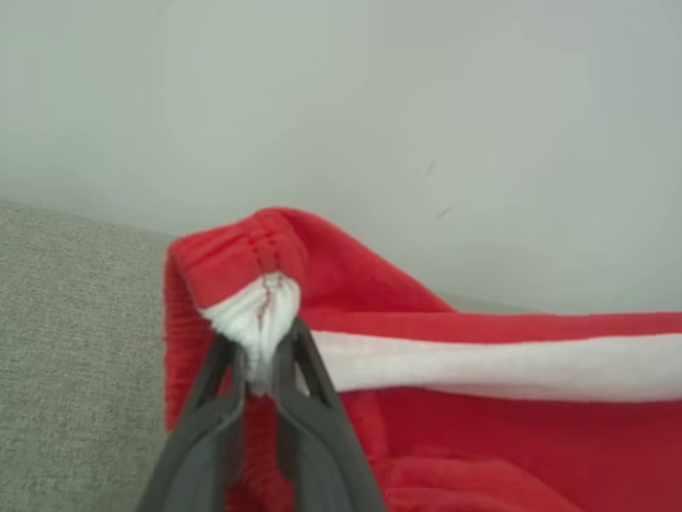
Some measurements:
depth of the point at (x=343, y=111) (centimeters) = 41.5
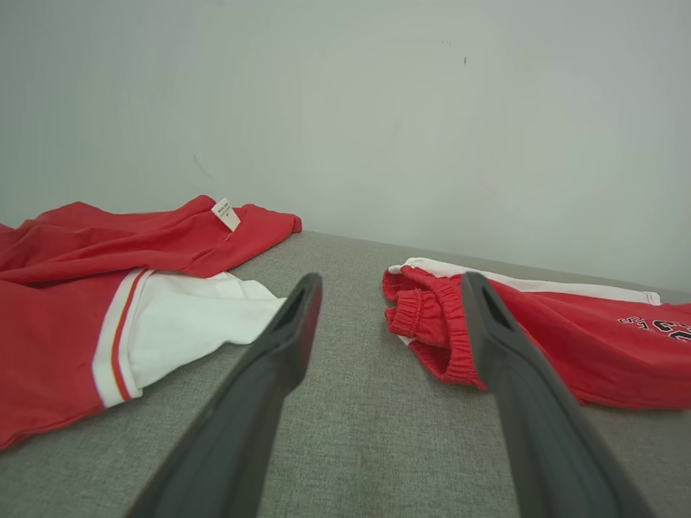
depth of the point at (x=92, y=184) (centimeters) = 65.0
